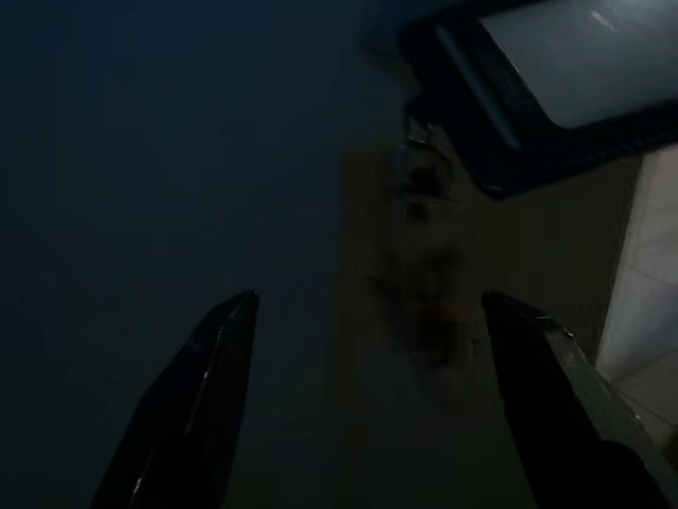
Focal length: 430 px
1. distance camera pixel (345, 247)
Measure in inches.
9.0 inches.
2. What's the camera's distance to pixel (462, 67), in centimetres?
12.4 centimetres.
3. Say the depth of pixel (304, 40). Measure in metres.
0.184 metres.
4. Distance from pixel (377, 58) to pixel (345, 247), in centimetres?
9.4 centimetres.
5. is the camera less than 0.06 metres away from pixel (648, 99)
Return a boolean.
False
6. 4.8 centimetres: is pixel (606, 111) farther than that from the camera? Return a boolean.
True
